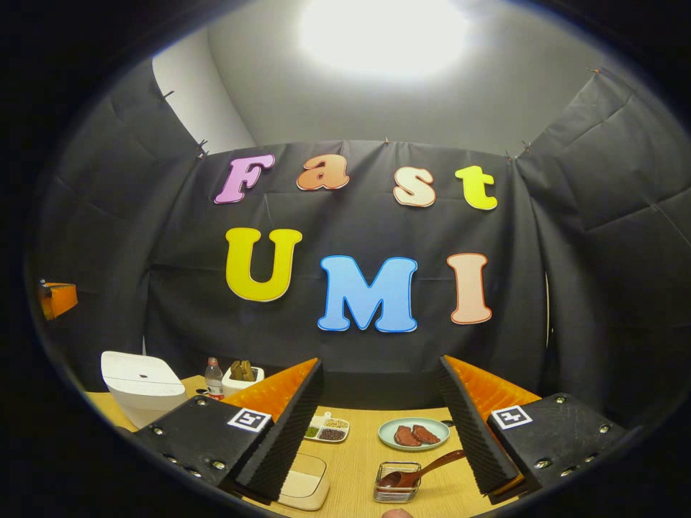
<question>For the log: distance between the bottle at (x=213, y=378) and the point at (x=455, y=108)? In m, please. Digits only.</question>
<answer>2.935</answer>
<question>For this image, determine the depth of the point at (x=299, y=203). In m, please. Digits only.</question>
<answer>0.981</answer>
<question>Please report the distance between the lens and the bottle at (x=213, y=378). In m, please. Digits only.</question>
<answer>0.536</answer>
<question>distance from camera to the point at (x=481, y=268)? In m, please. Digits only.</question>
<answer>0.814</answer>
<question>Depth estimate for the point at (x=455, y=108), please. In m, please. Digits only.</question>
<answer>1.716</answer>
<question>Could you estimate how far the point at (x=471, y=218) is from the camera? In m, please. Digits only.</question>
<answer>0.902</answer>
<question>Work out how far the point at (x=389, y=135) is from the camera's viewpoint. In m, please. Digits only.</question>
<answer>2.390</answer>
<question>What is the true 3D distance from the point at (x=205, y=353) to the point at (x=471, y=218)? In m, please. Digits only.</question>
<answer>1.367</answer>
